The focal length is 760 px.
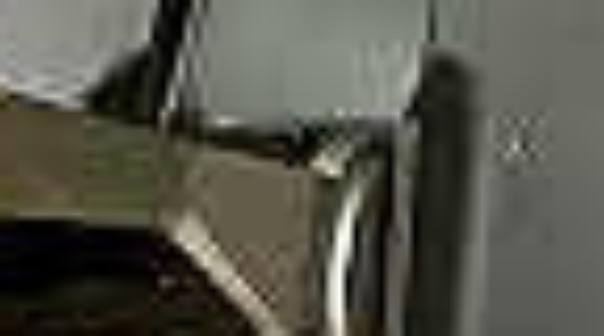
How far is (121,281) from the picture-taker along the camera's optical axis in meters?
0.357

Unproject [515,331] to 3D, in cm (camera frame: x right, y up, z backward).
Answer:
(11.1, -8.5, -38.8)

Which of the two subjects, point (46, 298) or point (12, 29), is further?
point (12, 29)

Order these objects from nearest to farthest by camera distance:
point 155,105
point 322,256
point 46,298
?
point 46,298
point 322,256
point 155,105

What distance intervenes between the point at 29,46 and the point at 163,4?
0.098 metres

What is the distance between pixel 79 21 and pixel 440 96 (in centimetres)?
25.6

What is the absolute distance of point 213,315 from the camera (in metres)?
0.374

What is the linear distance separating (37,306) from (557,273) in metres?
0.241

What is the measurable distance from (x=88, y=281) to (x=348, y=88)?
0.194 metres

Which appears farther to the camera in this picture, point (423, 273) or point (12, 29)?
point (12, 29)

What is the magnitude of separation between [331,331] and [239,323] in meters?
0.044

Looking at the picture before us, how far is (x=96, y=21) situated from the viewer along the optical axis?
0.528m

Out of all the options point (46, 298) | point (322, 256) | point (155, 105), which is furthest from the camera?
point (155, 105)

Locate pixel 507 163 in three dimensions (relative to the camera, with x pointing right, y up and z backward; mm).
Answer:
(111, 2, -401)

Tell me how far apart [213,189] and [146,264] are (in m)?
0.058

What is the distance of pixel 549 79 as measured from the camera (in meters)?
0.400

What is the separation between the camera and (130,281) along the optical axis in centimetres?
36.2

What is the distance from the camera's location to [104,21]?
20.69 inches

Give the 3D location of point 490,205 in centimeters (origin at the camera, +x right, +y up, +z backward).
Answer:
(10.2, -2.1, -40.1)

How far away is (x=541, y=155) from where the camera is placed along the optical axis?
39.6 centimetres

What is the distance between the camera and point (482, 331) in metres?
0.393

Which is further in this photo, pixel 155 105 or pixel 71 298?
pixel 155 105

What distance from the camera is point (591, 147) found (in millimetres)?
388
